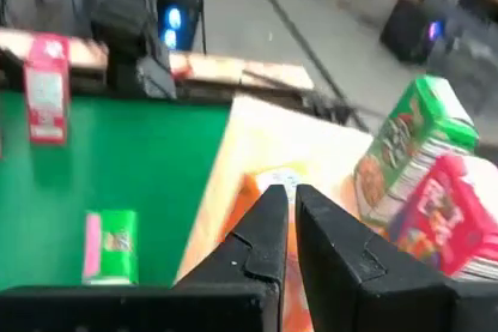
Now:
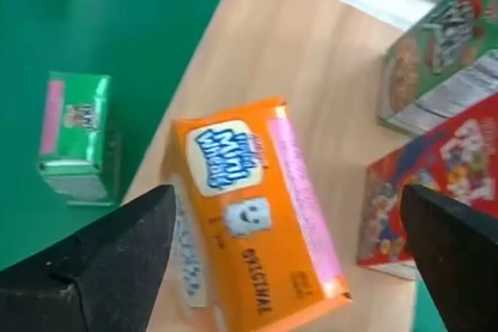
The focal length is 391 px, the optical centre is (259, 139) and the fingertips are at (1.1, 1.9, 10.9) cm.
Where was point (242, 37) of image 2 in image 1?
[243, 170]
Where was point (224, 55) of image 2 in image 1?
[232, 183]
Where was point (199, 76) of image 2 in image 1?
[215, 198]
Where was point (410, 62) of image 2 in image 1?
[373, 169]
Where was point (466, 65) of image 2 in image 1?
[414, 154]
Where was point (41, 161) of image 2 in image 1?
[86, 282]
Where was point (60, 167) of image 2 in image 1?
[104, 285]
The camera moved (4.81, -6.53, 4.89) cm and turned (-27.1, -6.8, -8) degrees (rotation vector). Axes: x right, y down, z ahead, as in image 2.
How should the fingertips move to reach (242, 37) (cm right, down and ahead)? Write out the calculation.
Same point in image 1: (243, 170)
Lens distortion: small
With the camera's turn undone = (243, 170) rotated by (27.1, 6.8, 8) degrees = (300, -23)
Disparity in y = -23 - 37 = -60 px
Pixels from centre = -23 - 139 = -162 px
Depth = (focal length * move down - pixels from centre * move ahead) / disparity = (391 * (-6.53) - (-162) * 4.89) / (-60) = (-2553.23 - (-792.18)) / (-60) = -1761.05 / (-60) = 29.4 cm
Right of the camera = (x - centre x) * depth / focal length = (242 - 259) * 29.4 / 391 = -1.3 cm
Down from the camera = (y - centre y) * depth / focal length = (37 - 139) * 29.4 / 391 = -7.7 cm
Offset = (right, down, depth) - fingertips = (-1.3, -7.7, 29.4) - (1.1, 1.9, 10.9) = (-2.4, -9.6, 18.5) cm
Would the fingertips close on that exact spot? no
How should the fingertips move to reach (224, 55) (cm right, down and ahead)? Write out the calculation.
Same point in image 1: (232, 183)
Lens distortion: small
With the camera's turn undone = (232, 183) rotated by (27.1, 6.8, 8) degrees = (286, -9)
Disparity in y = -9 - 55 = -64 px
Pixels from centre = -9 - 139 = -148 px
Depth = (focal length * move down - pixels from centre * move ahead) / disparity = (391 * (-6.53) - (-148) * 4.89) / (-64) = (-2553.23 - (-723.72)) / (-64) = -1829.51 / (-64) = 28.6 cm
Right of the camera = (x - centre x) * depth / focal length = (224 - 259) * 28.6 / 391 = -2.6 cm
Down from the camera = (y - centre y) * depth / focal length = (55 - 139) * 28.6 / 391 = -6.1 cm
Offset = (right, down, depth) - fingertips = (-2.6, -6.1, 28.6) - (1.1, 1.9, 10.9) = (-3.7, -8.0, 17.7) cm
Would the fingertips close on that exact spot? no
